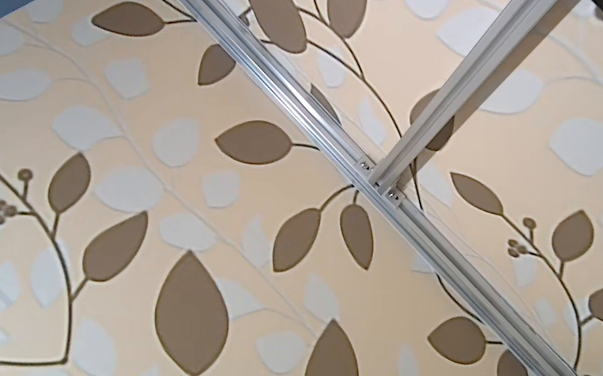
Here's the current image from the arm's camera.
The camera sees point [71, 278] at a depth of 62cm.
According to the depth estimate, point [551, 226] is 60cm from the camera.
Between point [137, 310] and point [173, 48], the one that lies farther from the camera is point [173, 48].
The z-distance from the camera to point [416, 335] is 70cm.
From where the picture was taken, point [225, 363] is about 62cm away.
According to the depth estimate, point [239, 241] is 70cm from the camera.
